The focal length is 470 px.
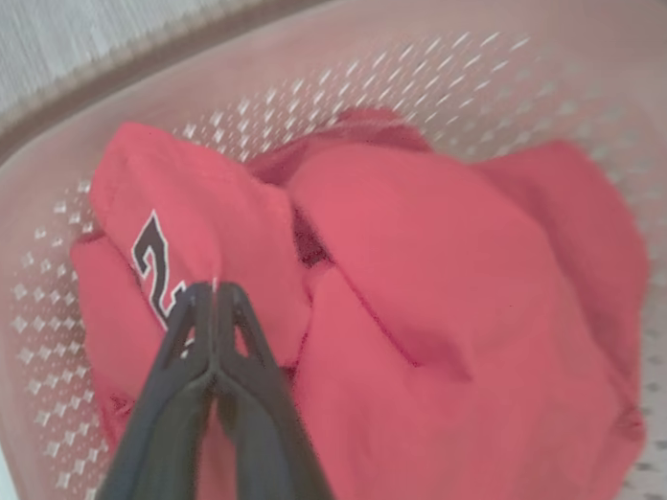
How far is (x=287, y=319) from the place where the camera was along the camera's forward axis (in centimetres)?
15.2

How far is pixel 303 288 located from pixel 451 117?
146 mm

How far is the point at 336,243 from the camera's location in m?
0.187

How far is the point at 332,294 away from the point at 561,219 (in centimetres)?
12.7

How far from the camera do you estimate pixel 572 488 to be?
0.175 m

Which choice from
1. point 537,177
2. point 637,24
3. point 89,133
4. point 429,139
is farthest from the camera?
point 429,139

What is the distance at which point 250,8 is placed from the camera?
0.152 m

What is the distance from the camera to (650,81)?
0.209m

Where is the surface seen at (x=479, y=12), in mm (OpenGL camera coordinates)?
(59, 98, -205)

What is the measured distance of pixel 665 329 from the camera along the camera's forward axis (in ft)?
0.800

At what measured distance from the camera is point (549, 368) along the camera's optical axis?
176 millimetres

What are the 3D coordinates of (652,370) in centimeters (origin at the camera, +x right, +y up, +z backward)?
(14.3, -5.5, -24.6)

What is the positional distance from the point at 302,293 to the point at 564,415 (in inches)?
3.77

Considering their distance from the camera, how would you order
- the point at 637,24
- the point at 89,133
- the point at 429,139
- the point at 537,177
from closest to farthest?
the point at 89,133
the point at 637,24
the point at 537,177
the point at 429,139

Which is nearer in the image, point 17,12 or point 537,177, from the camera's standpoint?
point 537,177

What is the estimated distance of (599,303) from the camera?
0.237 metres

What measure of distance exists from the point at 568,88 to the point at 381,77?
3.21 inches

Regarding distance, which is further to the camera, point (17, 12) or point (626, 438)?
point (17, 12)

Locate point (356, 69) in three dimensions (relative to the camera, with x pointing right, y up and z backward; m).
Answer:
(0.009, 0.081, -0.214)

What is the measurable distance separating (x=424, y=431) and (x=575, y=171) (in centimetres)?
15.4

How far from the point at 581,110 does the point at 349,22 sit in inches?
4.66

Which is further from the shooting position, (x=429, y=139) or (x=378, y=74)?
(x=429, y=139)

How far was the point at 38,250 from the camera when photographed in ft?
0.552
